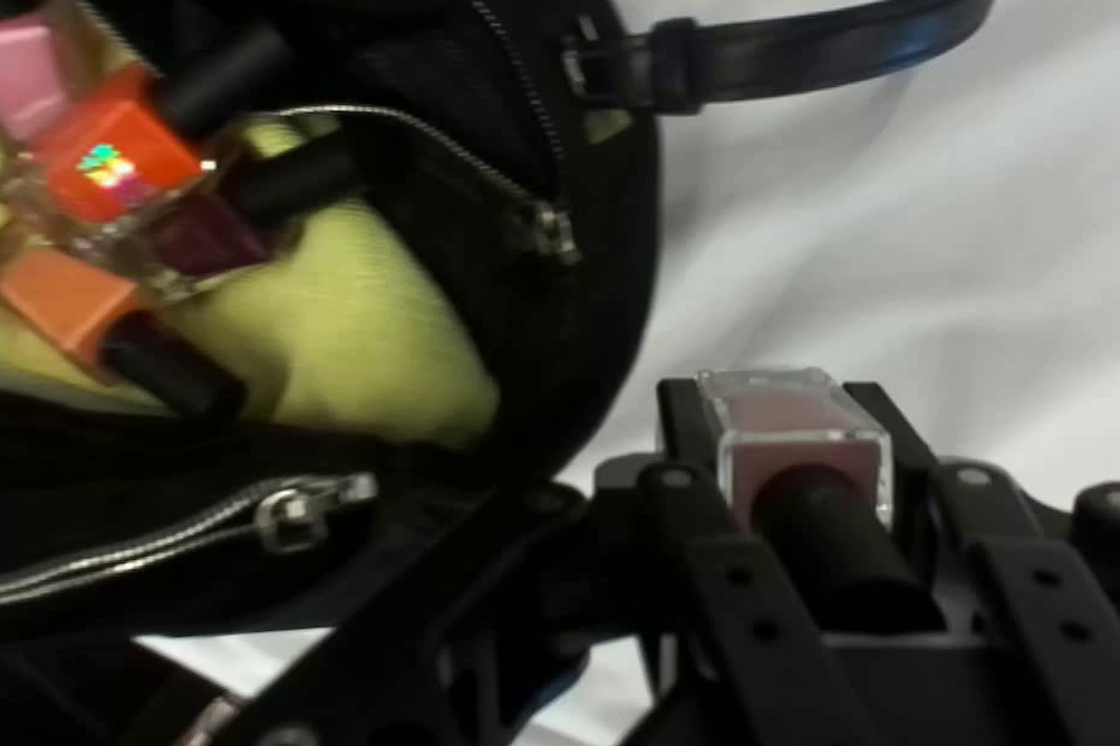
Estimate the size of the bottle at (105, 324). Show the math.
Actual size: about 6.9 cm
Opposite edges: (19, 253), (221, 419)
Apparent size = sqrt((221 - 19)^2 + (419 - 253)^2) = 261 px
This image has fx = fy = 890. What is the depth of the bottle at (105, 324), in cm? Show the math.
Distance = focal length * actual size / apparent size = 890 * 6.9 / 261 = 23.5 cm
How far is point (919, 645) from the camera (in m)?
0.10
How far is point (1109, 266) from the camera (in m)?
0.28
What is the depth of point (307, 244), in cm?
24.5
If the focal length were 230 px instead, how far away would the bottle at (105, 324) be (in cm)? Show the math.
Distance = focal length * actual size / apparent size = 230 * 6.9 / 261 = 6.1 cm
